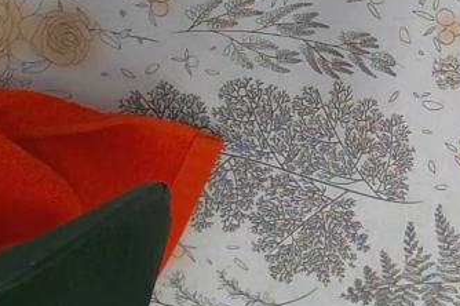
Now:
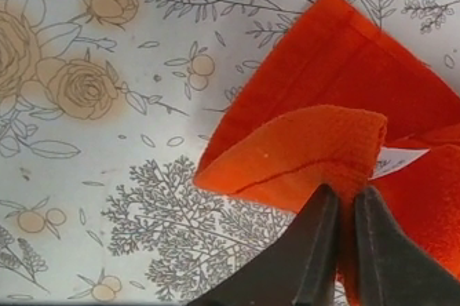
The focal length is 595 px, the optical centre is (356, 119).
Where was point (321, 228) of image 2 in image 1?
on the gripper
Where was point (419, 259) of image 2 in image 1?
on the gripper
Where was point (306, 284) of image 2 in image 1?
on the gripper
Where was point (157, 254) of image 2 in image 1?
hidden
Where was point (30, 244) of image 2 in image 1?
hidden
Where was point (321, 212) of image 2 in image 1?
on the gripper
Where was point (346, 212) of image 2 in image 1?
on the gripper
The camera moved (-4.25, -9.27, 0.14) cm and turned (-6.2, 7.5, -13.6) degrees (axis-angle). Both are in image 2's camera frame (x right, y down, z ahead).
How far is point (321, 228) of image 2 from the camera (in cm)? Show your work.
Same point in image 1: it moves with the camera, so can't triangulate
Depth ≈ 11.1 cm
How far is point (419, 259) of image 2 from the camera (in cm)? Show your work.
Same point in image 1: it moves with the camera, so can't triangulate
Depth ≈ 9.5 cm
